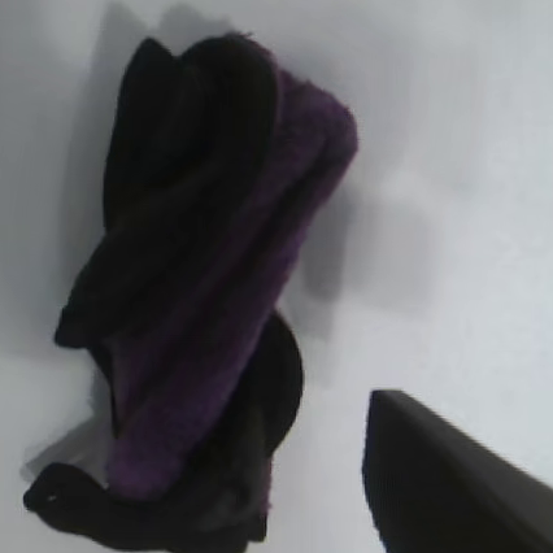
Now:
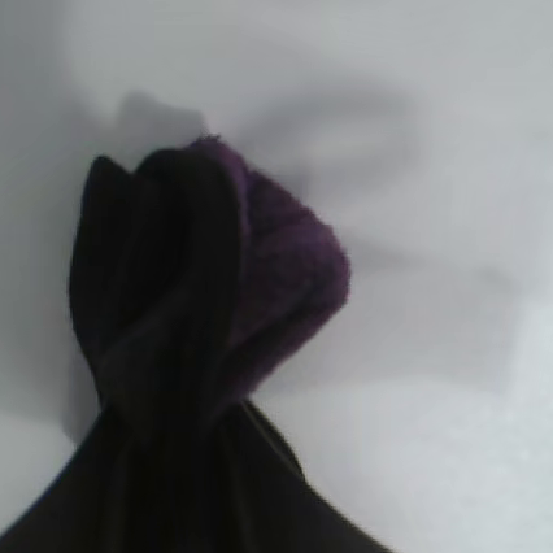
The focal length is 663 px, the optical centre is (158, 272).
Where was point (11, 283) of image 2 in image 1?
[25, 246]
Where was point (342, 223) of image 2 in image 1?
hidden
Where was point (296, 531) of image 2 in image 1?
on the gripper
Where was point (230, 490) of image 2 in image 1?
on the gripper
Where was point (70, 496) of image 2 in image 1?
on the gripper
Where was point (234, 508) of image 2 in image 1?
on the gripper
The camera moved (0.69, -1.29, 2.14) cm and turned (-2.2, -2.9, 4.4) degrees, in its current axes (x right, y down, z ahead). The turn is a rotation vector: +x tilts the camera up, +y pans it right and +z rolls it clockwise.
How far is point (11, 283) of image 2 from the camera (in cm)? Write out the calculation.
In image 1: (25, 246)
Lens distortion: small
With the camera's turn undone = (25, 246) rotated by (2.2, 2.9, -4.4) degrees = (57, 230)
Disparity in y = 230 − 283 = -53 px
Pixels from centre = 230 − 272 = -42 px
Depth = (focal length × move down − pixels from centre × move ahead) / disparity = (663 × (-1.29) − (-42) × 2.14) / (-53) = (-855.27 − (-89.88)) / (-53) = -765.39 / (-53) = 14.4 cm
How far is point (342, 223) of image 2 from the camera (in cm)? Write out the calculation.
In image 1: hidden, so can't triangulate
Depth ≈ 12.8 cm
